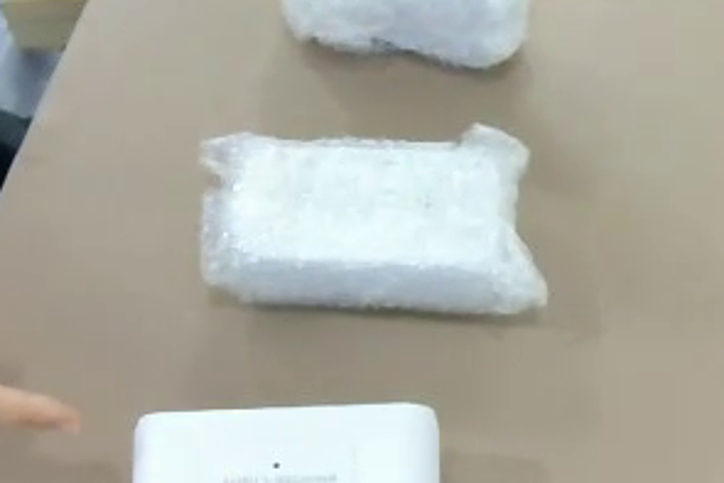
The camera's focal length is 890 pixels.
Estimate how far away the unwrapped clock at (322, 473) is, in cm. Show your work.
True size ~ 13.4 cm
Edges: (130, 481), (441, 469)
Size in the image = sqrt((441 - 130)**2 + (481 - 469)**2) = 311 px
Distance from the camera = focal length * true size / size in the image = 890 * 13.4 / 311 = 38.3 cm
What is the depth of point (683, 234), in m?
0.486
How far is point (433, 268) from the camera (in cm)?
43.2
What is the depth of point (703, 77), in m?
0.537
